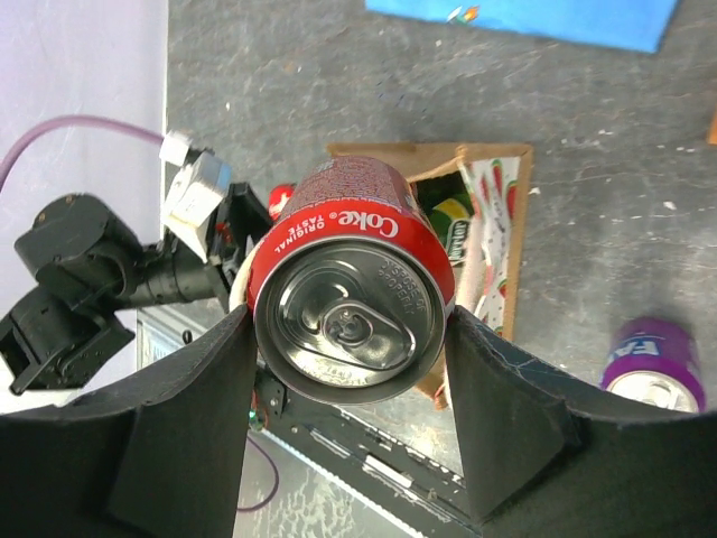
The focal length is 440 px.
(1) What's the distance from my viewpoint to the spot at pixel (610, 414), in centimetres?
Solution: 6.4
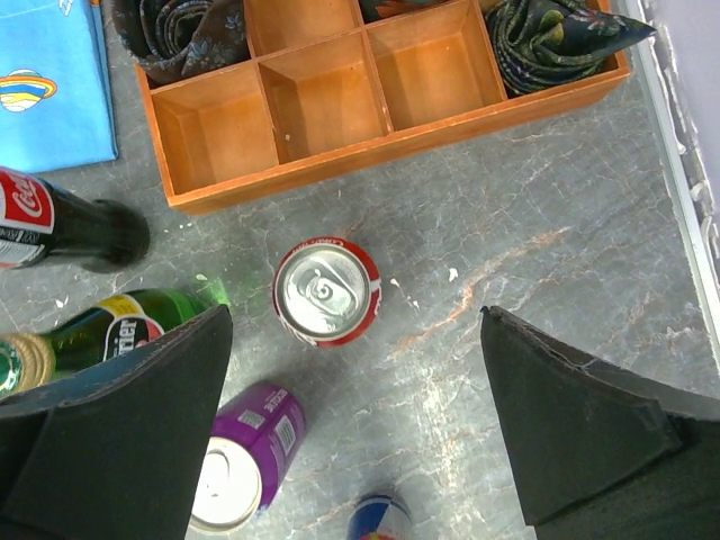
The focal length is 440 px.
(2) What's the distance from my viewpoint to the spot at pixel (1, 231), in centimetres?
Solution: 22.9
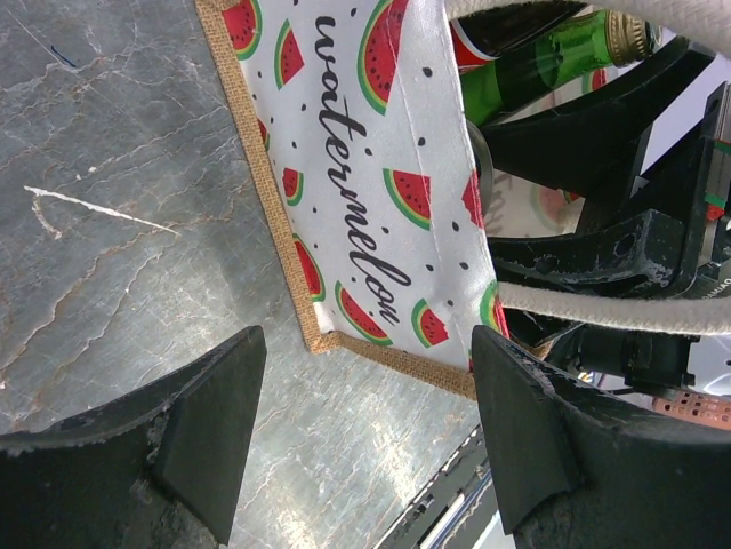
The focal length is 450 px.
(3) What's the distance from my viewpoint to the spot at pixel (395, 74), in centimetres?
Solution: 16.4
